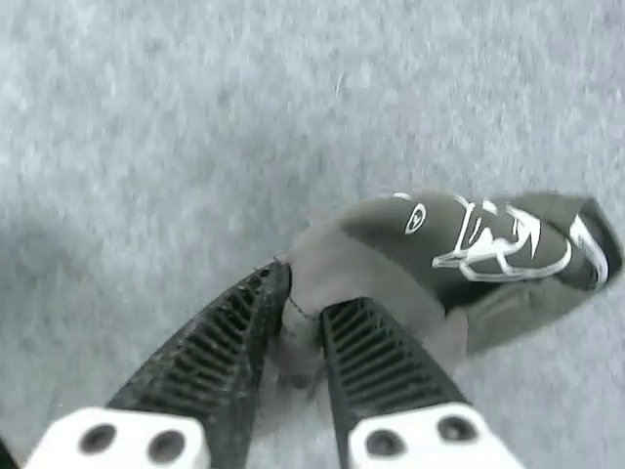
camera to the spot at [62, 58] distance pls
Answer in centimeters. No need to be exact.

Depth: 27 cm.

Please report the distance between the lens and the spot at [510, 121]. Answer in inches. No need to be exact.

Depth: 12 in.

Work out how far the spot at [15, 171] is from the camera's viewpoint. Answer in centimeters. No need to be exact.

I'd estimate 27 cm.

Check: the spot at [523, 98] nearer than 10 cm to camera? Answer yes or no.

no

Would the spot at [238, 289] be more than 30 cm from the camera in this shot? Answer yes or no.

no

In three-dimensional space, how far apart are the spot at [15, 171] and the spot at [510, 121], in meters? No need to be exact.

Best guess: 0.32 m.

